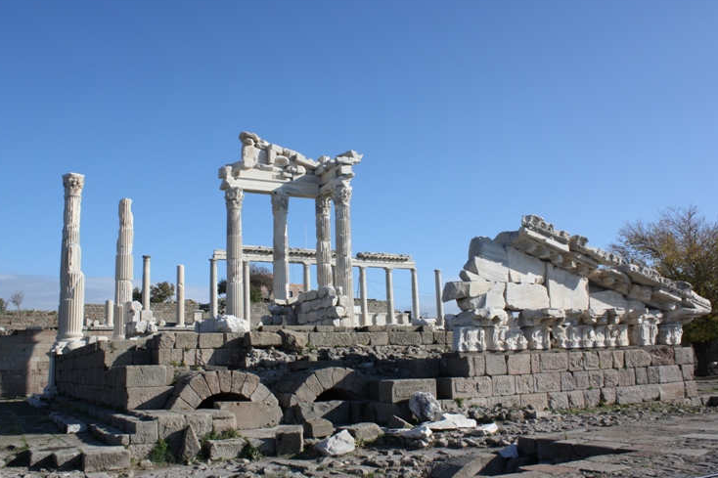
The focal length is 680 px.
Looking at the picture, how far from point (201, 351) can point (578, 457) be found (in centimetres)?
764

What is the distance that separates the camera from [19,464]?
24.5 ft

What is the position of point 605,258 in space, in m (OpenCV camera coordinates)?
(4.60, 0.37, 12.89)

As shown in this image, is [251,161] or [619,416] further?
[251,161]

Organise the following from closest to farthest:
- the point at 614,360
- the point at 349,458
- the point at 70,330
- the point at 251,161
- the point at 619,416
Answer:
the point at 349,458 → the point at 619,416 → the point at 614,360 → the point at 70,330 → the point at 251,161

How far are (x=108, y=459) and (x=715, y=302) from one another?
1991cm

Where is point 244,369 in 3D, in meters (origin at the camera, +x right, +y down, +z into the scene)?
(-2.07, 2.36, 12.29)

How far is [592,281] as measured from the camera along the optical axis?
13417mm

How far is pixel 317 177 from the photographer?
27330 mm

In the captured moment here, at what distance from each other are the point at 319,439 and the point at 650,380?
720 centimetres

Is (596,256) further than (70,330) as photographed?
No

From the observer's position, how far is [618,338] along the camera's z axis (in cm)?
1303

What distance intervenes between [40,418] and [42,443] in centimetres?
541

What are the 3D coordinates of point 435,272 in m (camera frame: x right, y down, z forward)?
(5.00, 2.17, 44.73)

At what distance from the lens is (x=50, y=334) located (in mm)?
25124

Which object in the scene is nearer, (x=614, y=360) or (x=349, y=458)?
(x=349, y=458)

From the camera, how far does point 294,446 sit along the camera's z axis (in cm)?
806

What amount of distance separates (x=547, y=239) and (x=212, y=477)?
7.66 meters

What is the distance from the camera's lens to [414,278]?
4326 centimetres

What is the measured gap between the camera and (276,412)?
981 centimetres

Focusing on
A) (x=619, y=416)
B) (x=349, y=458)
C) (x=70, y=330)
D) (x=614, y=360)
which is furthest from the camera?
(x=70, y=330)

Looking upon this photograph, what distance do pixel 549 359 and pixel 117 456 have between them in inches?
281

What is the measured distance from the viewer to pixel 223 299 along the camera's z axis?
5600 centimetres
